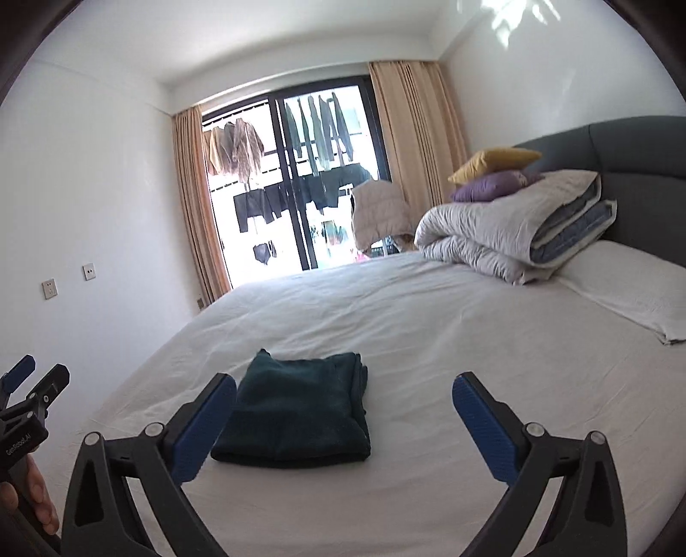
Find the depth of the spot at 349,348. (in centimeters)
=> About 61.7 centimeters.
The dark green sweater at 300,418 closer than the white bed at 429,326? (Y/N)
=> Y.
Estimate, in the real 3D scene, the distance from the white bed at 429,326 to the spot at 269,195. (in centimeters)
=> Estimated: 320.7 centimeters.
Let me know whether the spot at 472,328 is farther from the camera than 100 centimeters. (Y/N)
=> N.
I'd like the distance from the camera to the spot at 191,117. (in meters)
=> That's 1.783 meters.
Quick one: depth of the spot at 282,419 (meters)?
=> Somewhere near 0.346 meters.
